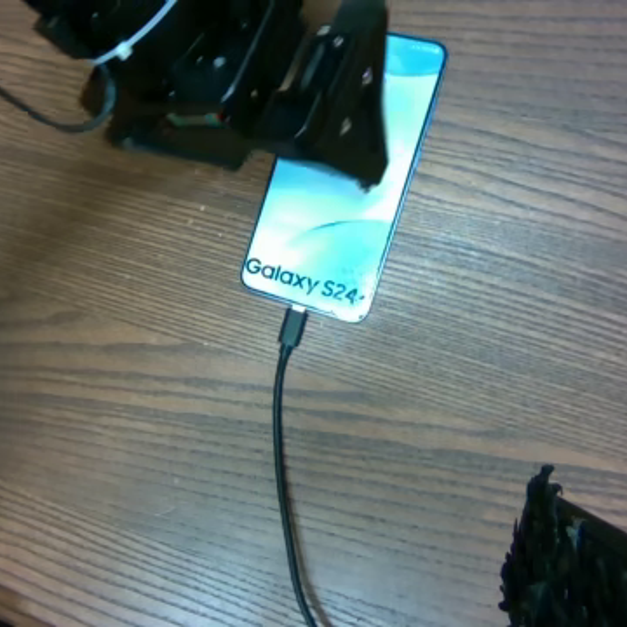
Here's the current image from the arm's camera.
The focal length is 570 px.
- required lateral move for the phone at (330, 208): Right
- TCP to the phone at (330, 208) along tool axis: 23.7 cm
